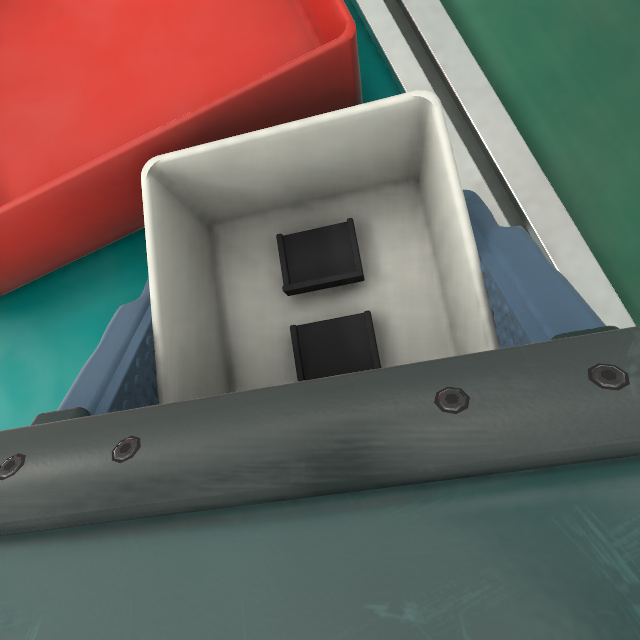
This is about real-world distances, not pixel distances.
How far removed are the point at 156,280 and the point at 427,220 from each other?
97 millimetres

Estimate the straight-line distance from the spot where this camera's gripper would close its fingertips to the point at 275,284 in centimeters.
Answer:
2.4

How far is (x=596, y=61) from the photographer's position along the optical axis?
167mm

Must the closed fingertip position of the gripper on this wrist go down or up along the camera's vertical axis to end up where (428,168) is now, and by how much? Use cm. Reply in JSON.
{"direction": "up", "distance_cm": 2.3}

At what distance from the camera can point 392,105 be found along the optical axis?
4.64 inches

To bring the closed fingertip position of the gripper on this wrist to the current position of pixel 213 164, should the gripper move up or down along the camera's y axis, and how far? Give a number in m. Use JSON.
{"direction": "up", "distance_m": 0.023}

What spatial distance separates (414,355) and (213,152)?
9.4cm

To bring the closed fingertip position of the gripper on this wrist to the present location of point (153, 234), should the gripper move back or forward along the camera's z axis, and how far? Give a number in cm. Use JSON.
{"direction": "back", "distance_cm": 2.8}

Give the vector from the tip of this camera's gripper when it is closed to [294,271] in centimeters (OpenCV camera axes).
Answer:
(-0.8, 0.8, 0.9)

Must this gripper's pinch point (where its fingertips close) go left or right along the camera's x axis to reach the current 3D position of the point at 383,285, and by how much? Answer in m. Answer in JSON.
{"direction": "right", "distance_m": 0.025}

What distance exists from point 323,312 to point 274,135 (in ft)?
0.21

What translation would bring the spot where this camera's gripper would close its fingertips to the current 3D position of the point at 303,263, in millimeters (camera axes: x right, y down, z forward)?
(-5, 5, 9)

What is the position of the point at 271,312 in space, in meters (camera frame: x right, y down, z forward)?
(-0.019, -0.003, 0.162)

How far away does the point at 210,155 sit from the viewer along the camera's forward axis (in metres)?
0.13

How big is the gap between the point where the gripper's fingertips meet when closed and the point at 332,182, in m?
0.03

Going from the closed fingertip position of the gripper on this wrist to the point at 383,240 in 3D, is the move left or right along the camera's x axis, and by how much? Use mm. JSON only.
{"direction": "right", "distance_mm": 26}

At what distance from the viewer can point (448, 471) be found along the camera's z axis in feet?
0.17

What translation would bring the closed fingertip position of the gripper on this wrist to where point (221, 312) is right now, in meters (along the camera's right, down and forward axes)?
(-0.037, 0.023, 0.013)

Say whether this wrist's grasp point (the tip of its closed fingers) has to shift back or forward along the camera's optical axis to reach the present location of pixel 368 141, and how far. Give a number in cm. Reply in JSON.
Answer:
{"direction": "back", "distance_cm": 1.8}

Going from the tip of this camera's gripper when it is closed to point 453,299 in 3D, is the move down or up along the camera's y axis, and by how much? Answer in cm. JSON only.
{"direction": "down", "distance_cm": 1.9}
